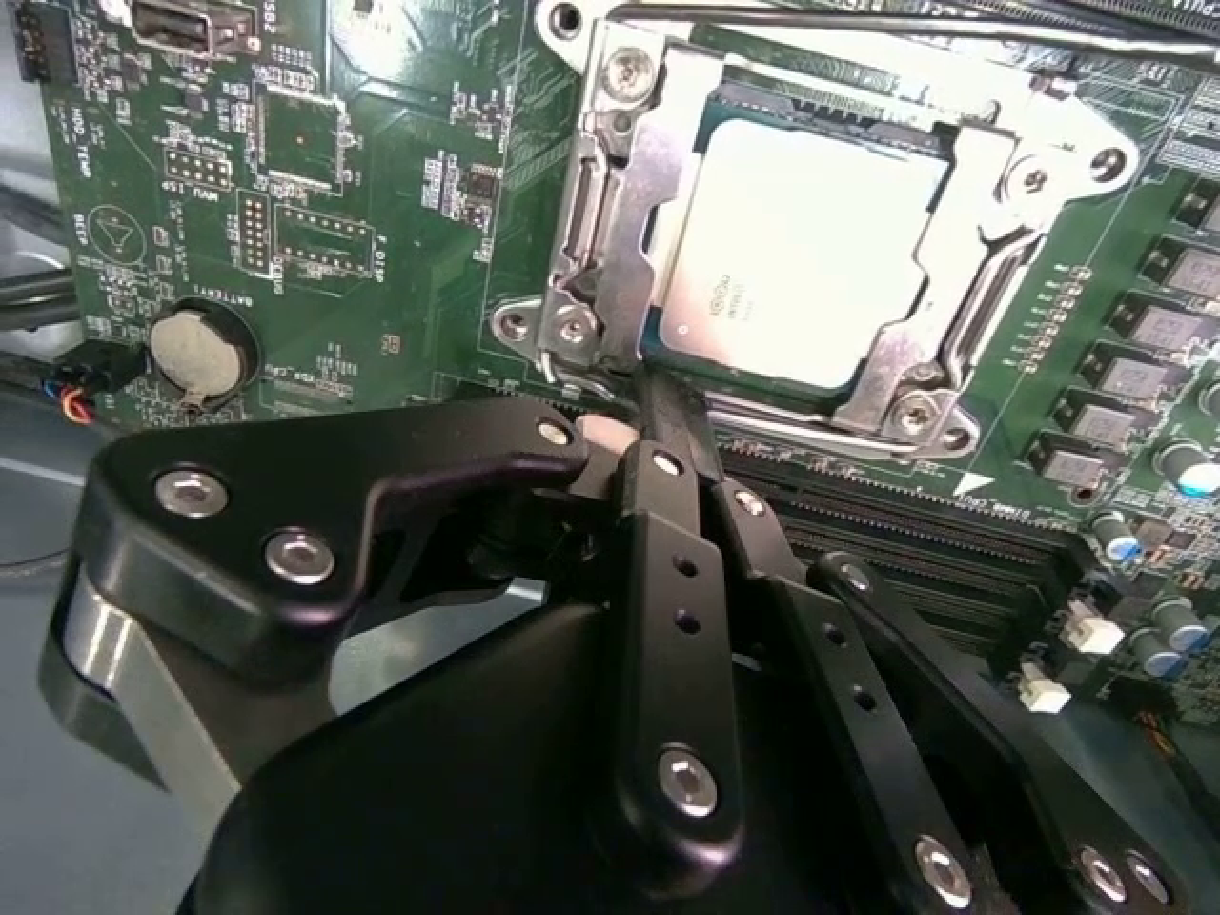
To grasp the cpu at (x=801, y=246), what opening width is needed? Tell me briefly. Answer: My estimate is 44 millimeters.
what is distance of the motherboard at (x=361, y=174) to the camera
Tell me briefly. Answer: Around 145 millimeters.
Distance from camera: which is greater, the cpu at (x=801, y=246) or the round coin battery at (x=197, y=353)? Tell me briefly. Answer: That's the round coin battery.
